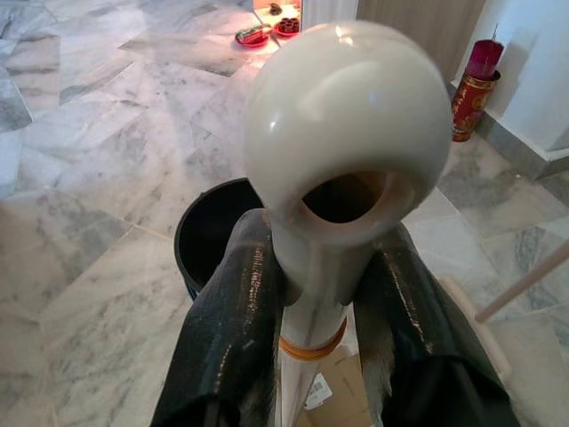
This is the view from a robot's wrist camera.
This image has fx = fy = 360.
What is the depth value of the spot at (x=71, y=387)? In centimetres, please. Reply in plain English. Somewhere near 75.9cm.
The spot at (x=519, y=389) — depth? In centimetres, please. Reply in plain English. Estimated at 77.3cm.
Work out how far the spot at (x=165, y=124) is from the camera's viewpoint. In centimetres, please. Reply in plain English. The camera is 126.5cm from the spot at (x=165, y=124).
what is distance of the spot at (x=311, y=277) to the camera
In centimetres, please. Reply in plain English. Maybe 7.3cm.
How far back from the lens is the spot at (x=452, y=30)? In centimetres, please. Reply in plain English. Approximately 115.0cm.
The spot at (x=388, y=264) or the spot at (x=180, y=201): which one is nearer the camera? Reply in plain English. The spot at (x=388, y=264).
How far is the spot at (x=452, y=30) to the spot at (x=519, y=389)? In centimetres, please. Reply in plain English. approx 104.0cm
